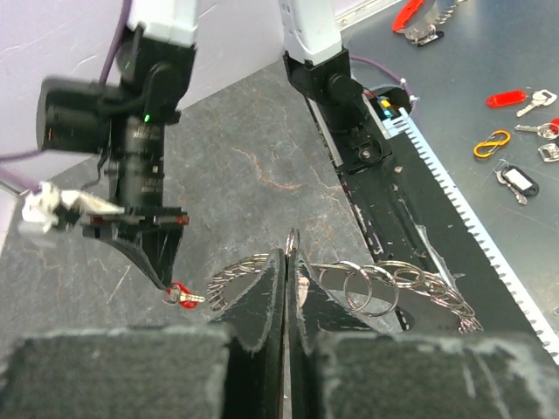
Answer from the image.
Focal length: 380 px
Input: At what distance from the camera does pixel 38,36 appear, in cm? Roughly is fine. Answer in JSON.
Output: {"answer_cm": 70}
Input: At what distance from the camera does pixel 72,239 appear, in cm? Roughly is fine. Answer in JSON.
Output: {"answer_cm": 73}
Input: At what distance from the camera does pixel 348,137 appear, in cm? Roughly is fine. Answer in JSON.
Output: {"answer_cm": 57}
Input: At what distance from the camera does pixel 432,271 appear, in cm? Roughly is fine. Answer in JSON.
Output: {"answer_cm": 43}
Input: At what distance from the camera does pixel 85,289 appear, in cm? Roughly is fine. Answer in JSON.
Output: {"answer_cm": 64}
